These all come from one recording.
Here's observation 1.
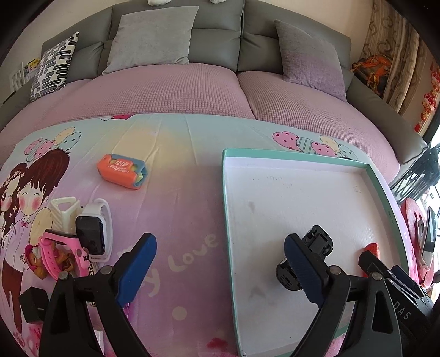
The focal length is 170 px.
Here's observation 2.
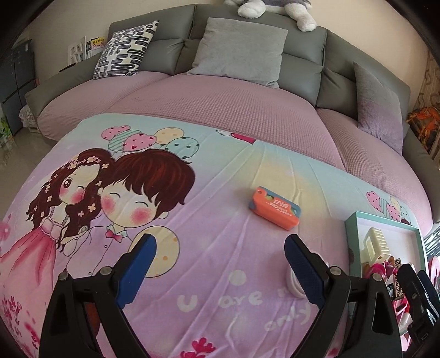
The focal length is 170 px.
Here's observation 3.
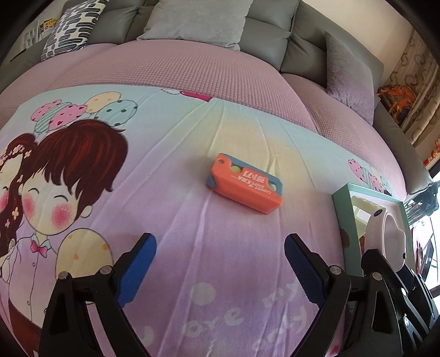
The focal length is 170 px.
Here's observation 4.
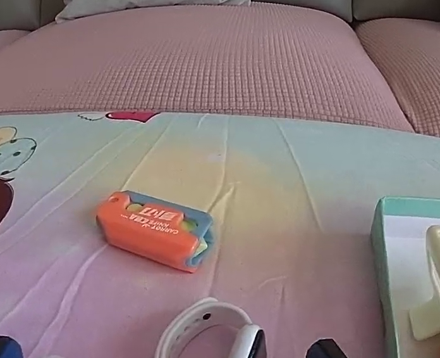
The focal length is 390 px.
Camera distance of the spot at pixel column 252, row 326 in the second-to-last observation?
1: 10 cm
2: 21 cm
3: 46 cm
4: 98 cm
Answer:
1: 10 cm
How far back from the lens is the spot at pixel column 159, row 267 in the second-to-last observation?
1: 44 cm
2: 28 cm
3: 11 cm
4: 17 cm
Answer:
3: 11 cm
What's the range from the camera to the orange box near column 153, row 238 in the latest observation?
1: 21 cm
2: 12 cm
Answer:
1: 21 cm
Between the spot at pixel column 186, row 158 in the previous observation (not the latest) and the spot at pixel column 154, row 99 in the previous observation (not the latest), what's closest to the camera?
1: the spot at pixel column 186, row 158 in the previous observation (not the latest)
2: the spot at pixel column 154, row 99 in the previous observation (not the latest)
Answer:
1: the spot at pixel column 186, row 158 in the previous observation (not the latest)
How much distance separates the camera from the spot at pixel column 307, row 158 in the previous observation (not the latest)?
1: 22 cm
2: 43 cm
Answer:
1: 22 cm
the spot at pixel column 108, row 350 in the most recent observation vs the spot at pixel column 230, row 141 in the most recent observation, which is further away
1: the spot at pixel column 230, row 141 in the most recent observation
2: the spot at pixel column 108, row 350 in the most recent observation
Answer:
1: the spot at pixel column 230, row 141 in the most recent observation
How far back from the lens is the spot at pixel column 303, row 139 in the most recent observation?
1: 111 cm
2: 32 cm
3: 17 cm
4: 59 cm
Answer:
2: 32 cm
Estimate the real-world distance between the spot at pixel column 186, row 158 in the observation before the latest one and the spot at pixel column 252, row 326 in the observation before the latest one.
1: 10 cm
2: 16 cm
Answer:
2: 16 cm
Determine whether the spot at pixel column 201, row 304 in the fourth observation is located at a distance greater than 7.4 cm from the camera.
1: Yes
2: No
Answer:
1: Yes
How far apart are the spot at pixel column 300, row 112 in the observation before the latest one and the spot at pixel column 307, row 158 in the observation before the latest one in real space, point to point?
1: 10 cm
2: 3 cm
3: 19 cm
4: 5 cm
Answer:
3: 19 cm
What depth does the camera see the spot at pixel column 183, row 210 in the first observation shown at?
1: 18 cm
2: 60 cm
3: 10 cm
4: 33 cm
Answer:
1: 18 cm
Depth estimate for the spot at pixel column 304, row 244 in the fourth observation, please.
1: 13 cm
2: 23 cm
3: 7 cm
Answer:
2: 23 cm
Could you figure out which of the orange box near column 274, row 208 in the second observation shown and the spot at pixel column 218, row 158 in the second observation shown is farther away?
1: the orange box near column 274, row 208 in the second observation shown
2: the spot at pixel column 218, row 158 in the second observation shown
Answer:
2: the spot at pixel column 218, row 158 in the second observation shown
